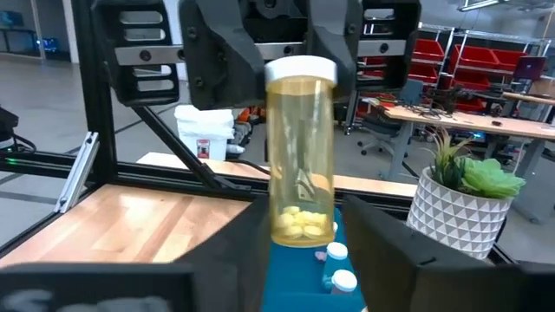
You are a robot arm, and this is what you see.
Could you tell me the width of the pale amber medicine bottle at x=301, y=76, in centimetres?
2.3
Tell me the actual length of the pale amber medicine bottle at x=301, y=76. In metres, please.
0.065
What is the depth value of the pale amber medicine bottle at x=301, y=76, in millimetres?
96
